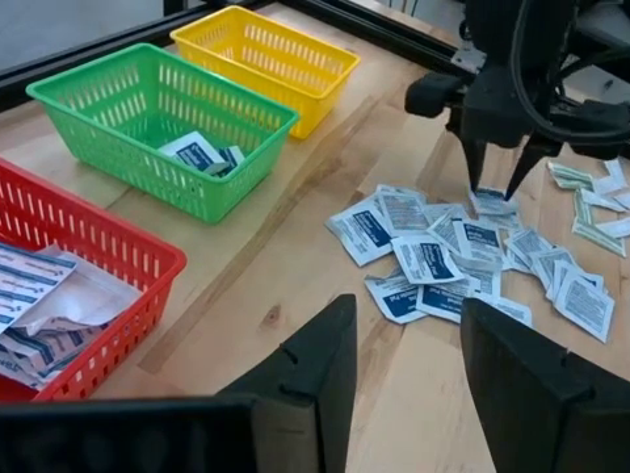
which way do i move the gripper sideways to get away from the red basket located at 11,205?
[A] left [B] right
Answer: [B]
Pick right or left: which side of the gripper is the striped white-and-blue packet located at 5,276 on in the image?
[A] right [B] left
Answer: [B]
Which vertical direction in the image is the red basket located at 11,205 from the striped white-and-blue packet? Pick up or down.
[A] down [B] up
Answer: [B]
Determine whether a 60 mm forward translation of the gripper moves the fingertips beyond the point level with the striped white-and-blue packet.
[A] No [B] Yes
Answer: [A]
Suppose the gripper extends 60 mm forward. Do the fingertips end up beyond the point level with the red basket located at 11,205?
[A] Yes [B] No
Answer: [B]
